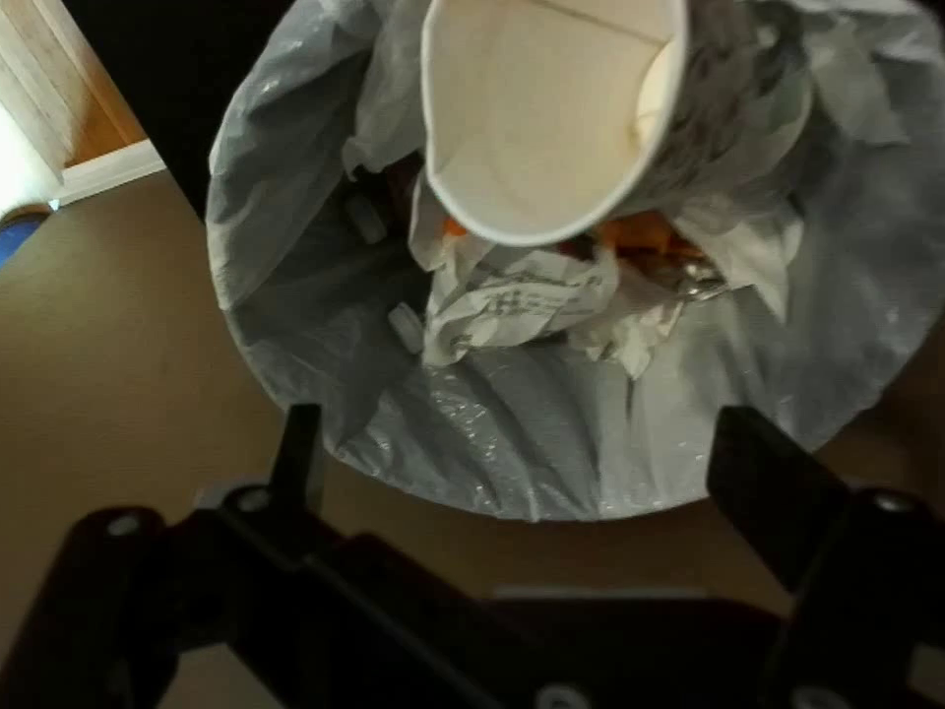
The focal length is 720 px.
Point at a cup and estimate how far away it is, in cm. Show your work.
Pixel: (543, 67)
Edges: (426, 123), (744, 123)
Apparent span = 744 - 426 = 318 px
Physical span ~ 9.3 cm
Depth = focal length * physical span / apparent span = 720 * 9.3 / 318 = 21.1 cm
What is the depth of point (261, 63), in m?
0.232
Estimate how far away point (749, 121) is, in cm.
20.8
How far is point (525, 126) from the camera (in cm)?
23.4
